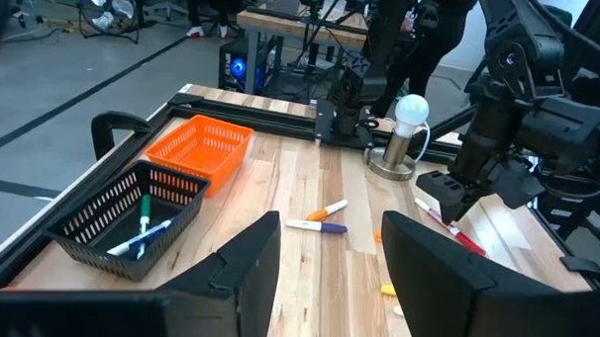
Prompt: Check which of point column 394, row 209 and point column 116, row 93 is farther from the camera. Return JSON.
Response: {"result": "point column 116, row 93"}

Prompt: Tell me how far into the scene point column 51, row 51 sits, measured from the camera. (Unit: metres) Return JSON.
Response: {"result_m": 3.11}

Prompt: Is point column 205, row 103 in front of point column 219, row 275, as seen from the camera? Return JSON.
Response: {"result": false}

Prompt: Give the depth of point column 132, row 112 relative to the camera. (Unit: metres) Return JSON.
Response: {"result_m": 2.40}

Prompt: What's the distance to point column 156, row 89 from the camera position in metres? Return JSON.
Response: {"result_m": 2.79}

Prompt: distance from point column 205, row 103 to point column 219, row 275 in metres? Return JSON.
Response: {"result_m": 0.70}

